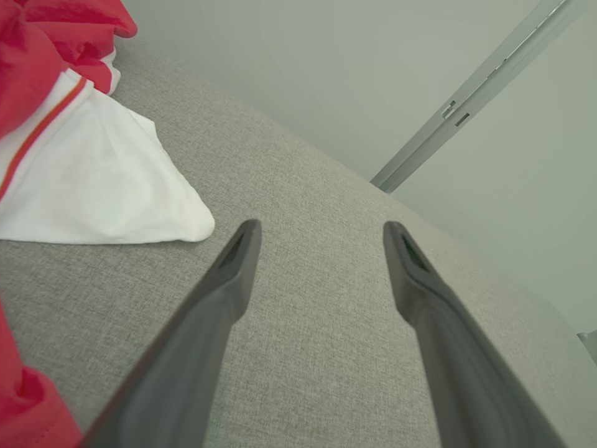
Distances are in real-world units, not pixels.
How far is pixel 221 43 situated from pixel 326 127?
277mm

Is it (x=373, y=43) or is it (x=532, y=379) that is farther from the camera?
(x=373, y=43)

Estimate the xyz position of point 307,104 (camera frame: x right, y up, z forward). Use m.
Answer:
(0.021, 0.266, 0.662)

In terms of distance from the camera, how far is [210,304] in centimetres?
7.4

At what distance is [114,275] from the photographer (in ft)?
0.538

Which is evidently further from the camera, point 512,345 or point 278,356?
point 512,345

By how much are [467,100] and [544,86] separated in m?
0.152

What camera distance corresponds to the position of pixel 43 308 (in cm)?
14.0

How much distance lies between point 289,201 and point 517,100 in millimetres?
627

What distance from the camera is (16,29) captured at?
5.96 inches

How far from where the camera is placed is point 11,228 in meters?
0.149

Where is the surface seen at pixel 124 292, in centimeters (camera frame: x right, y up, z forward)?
(-9.1, -3.6, 16.1)

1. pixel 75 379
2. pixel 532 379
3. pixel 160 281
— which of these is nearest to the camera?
pixel 75 379

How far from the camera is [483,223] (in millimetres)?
815

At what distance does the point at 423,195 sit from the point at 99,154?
76.5cm

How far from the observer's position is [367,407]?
19.6 centimetres

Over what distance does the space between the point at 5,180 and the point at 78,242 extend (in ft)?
0.141

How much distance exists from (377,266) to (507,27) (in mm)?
566

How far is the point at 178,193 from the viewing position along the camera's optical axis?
0.201 meters

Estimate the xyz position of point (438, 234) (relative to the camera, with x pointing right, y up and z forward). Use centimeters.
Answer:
(21.6, -1.7, 45.9)

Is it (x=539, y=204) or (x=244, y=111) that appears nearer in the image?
(x=244, y=111)

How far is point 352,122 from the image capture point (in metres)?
0.677

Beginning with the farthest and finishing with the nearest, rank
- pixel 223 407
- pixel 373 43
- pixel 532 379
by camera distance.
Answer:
pixel 373 43 > pixel 532 379 > pixel 223 407
